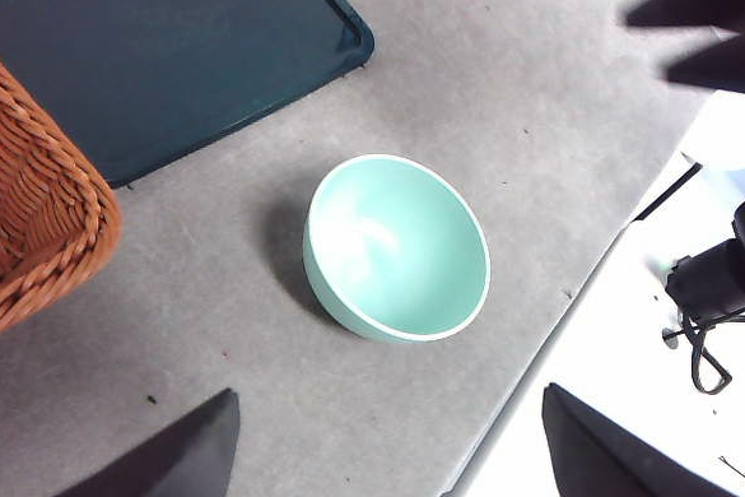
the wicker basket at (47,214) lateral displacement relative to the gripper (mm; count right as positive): -159
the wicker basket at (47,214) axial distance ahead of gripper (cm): 15.2
